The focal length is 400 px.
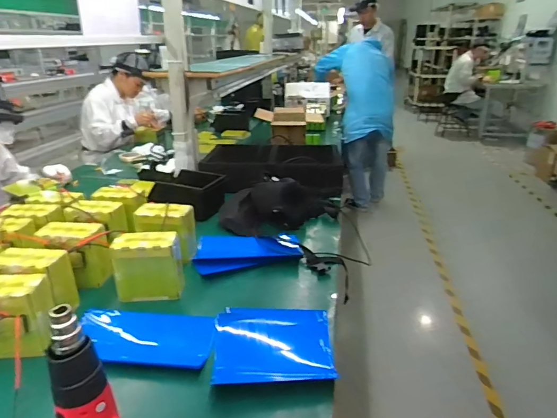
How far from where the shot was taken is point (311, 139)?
1.915 m

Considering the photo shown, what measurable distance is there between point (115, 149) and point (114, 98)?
0.931 feet

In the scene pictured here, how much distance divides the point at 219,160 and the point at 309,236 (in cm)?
52.3

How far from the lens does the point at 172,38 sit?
53.25 inches

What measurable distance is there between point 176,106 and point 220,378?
101.1cm

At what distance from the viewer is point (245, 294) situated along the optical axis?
3.394ft

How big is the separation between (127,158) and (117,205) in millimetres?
988

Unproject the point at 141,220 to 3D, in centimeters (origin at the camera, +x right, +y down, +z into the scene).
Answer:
(-35.5, 3.0, 104.2)

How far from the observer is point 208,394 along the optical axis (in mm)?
695

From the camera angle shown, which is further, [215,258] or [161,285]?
[215,258]

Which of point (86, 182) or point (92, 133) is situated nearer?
point (86, 182)

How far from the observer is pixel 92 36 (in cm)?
97.3

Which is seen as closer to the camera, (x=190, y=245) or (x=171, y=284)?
(x=171, y=284)

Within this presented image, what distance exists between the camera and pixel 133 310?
2.969ft

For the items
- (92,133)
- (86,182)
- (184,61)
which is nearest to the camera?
(184,61)

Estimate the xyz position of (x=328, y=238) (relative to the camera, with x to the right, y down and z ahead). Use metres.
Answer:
(0.150, 0.090, 1.203)

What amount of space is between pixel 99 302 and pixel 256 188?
0.555 meters

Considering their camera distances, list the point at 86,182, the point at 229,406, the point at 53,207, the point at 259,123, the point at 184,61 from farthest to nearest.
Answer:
the point at 259,123
the point at 86,182
the point at 184,61
the point at 53,207
the point at 229,406

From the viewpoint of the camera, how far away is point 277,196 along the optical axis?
1.272 meters

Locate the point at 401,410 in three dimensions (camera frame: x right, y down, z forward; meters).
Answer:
(0.527, 0.865, 1.724)

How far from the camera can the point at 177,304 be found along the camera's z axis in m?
0.951

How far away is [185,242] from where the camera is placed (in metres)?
1.036

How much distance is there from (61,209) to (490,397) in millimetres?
1628
